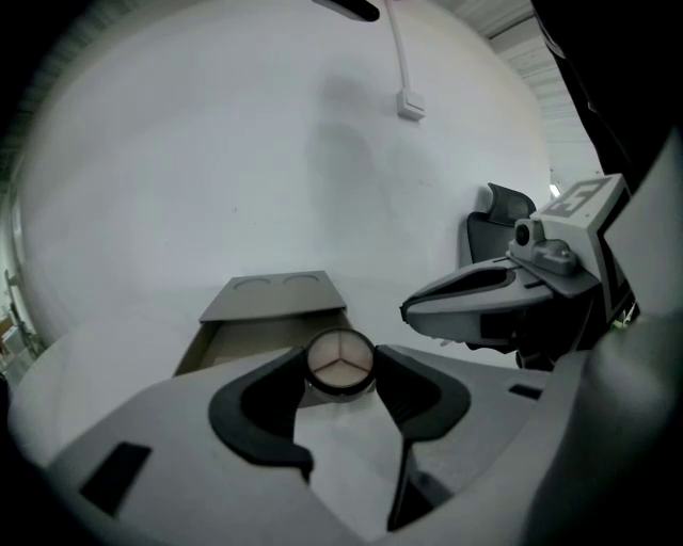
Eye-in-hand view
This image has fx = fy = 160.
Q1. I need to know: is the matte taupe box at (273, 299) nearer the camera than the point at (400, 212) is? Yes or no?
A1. yes

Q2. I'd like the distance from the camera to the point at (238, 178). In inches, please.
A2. 14.0

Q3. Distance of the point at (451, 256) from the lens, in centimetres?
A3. 58.6

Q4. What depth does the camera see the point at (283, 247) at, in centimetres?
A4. 42.7

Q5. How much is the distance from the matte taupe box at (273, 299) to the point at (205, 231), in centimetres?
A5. 32.0

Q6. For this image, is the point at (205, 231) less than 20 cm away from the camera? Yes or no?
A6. no

